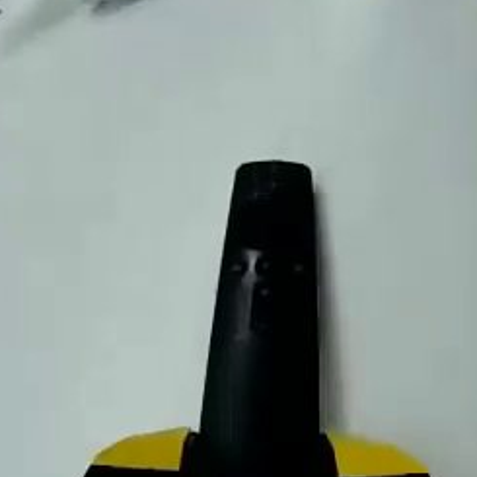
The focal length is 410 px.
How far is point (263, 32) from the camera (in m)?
0.329
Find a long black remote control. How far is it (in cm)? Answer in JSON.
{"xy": [256, 444], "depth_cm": 10.0}
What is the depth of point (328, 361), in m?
0.150
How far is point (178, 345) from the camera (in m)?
0.165
